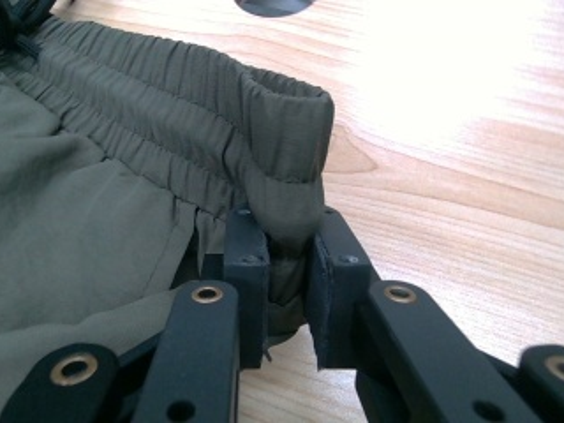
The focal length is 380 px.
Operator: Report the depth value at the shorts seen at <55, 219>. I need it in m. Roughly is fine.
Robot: It's about 0.15 m away.
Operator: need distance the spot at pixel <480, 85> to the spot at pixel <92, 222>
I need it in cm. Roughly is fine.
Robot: It's about 18 cm.
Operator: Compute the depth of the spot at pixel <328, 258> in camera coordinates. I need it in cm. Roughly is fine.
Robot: Estimated at 8 cm.
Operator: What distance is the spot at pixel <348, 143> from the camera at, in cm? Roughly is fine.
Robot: Looks like 17 cm.
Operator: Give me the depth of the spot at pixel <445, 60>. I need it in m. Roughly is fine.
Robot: Approximately 0.19 m.
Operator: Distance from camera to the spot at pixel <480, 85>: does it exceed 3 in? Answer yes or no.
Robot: Yes.
